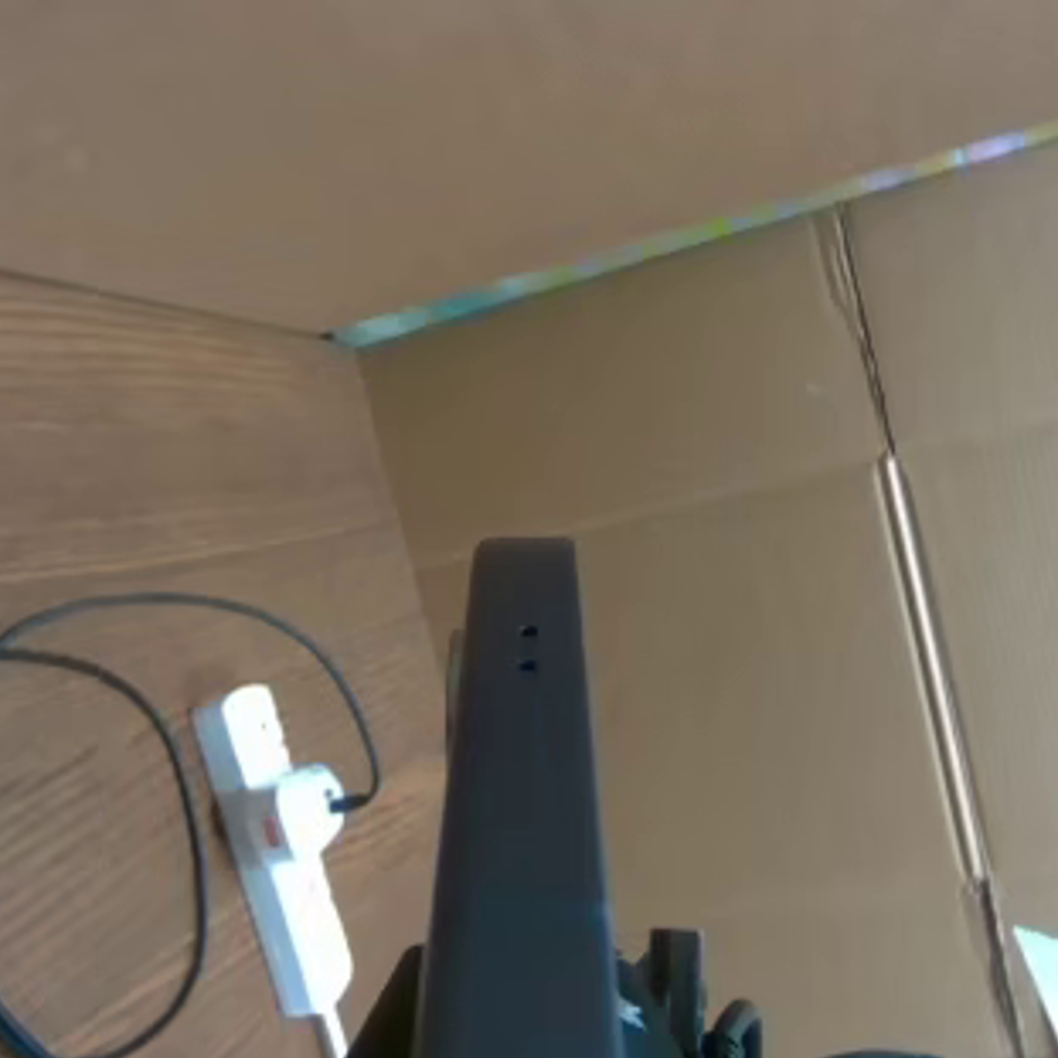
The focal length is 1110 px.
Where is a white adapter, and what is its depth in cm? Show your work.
Location: (273, 797)
Opposite edges: (246, 690), (341, 995)
Span in the image = √((341 - 246)² + (995 - 690)²) = 319 px
True span ≈ 20.5 cm
Depth = focal length · true span / span in the image = 1110 · 20.5 / 319 = 71.3 cm
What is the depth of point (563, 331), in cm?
98.2
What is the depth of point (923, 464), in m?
0.932
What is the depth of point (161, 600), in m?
0.662
